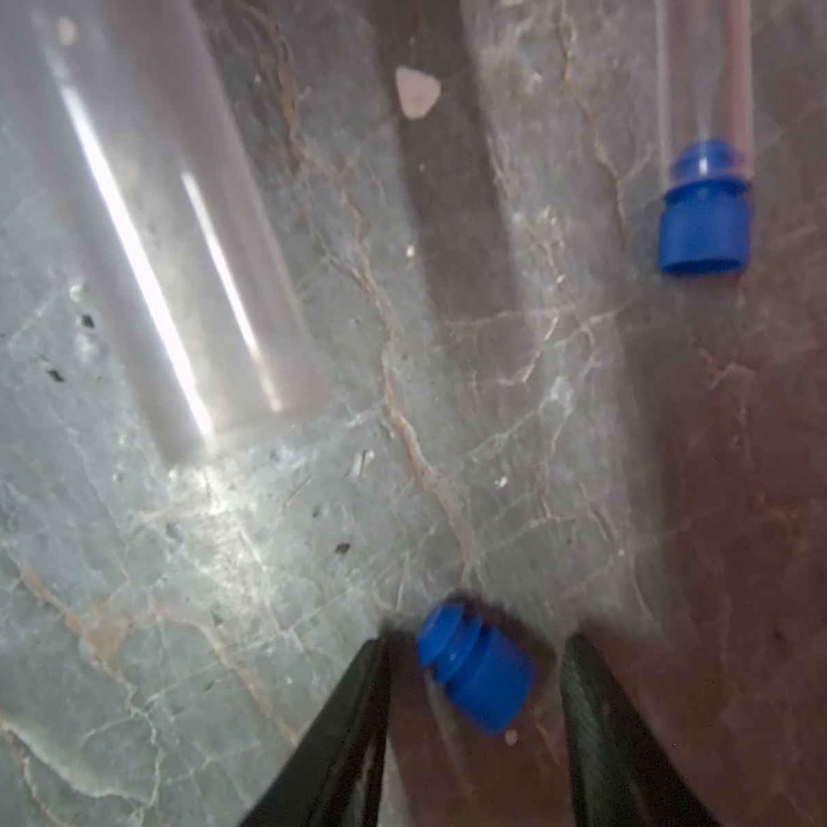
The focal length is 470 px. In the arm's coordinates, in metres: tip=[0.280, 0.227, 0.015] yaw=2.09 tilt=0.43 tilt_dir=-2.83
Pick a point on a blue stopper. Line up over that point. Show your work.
Blue stopper: at (480, 664)
Going straight down, the gripper lands at: (473, 671)
Offset right in the picture: about 0.000 m
Offset up in the picture: about 0.007 m
Picture right, in the arm's axes = (cos(yaw), sin(yaw)) = (cos(2.09), sin(2.09)) = (-0.496, 0.868)
Picture up, in the arm's axes = (-sin(yaw), cos(yaw)) = (-0.868, -0.496)
Move = offset right * picture right + offset up * picture up = 0.000 * (-0.496, 0.868) + 0.007 * (-0.868, -0.496) = (-0.006, -0.003) m
New position = tip + move = (0.280, 0.227) + (-0.006, -0.003) = (0.274, 0.224) m
Distance to move = sqrt((-0.006)^2 + (-0.003)^2) = 0.007 m
Lined up before the move (within 0.02 m)? 0.007 < 0.02, so yes
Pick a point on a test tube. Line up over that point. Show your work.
Test tube: at (705, 38)
Going straight down, the gripper lands at: (473, 671)
Offset right in the picture: about 0.045 m
Offset up in the picture: about 0.119 m
Picture right, in the arm's axes = (cos(yaw), sin(yaw)) = (cos(2.09), sin(2.09)) = (-0.496, 0.868)
Picture up, in the arm's axes = (-sin(yaw), cos(yaw)) = (-0.868, -0.496)
Move = offset right * picture right + offset up * picture up = 0.045 * (-0.496, 0.868) + 0.119 * (-0.868, -0.496) = (-0.126, -0.020) m
New position = tip + move = (0.280, 0.227) + (-0.126, -0.020) = (0.154, 0.207) m
Distance to move = sqrt((-0.126)^2 + (-0.020)^2) = 0.128 m
Lined up before the move (within 0.02 m)? 0.128 >= 0.02, so no
